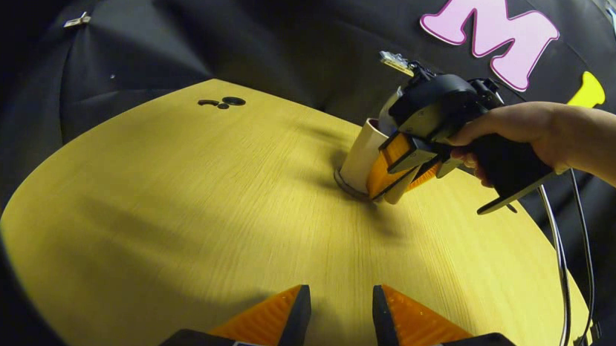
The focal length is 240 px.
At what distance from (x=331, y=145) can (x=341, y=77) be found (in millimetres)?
207

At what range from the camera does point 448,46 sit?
0.388 meters

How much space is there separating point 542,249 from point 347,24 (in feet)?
2.791

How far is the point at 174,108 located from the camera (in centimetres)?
39.7

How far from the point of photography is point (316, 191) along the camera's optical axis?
0.325 meters

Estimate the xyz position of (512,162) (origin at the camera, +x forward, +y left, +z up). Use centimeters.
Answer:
(15.0, -17.5, 1.4)

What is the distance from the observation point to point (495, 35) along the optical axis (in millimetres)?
326

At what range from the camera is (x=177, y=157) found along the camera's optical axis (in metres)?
0.288

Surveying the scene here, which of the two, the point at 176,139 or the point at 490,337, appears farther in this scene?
the point at 176,139

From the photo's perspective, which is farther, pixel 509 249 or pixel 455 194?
pixel 455 194

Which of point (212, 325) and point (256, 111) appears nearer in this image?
point (212, 325)

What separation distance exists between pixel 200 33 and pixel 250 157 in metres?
0.424

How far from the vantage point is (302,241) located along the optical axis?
0.792ft

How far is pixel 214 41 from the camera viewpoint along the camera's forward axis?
47.4 cm

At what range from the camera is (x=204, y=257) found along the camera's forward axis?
189mm

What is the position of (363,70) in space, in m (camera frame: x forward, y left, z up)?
(0.496, -0.120, 0.272)

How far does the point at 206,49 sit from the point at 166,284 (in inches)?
22.99

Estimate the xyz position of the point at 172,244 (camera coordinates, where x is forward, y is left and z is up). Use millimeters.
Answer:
(186, 130, -72)

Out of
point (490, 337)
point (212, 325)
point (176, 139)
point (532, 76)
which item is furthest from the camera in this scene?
point (532, 76)

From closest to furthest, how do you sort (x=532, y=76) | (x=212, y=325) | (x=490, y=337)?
(x=490, y=337)
(x=212, y=325)
(x=532, y=76)

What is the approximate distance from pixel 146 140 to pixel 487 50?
69.9 centimetres

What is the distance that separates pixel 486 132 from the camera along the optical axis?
168 millimetres

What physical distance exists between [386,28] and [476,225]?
513 mm
